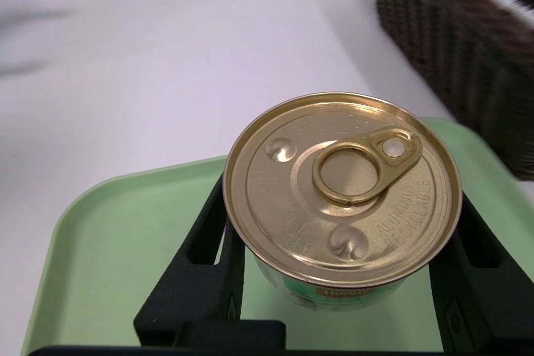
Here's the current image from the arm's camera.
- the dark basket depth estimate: 6.0 in
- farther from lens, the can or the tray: the tray
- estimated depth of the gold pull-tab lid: 3.8 in
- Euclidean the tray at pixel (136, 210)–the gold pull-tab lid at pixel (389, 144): 6.7 in
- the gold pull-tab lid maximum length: 1.3 in
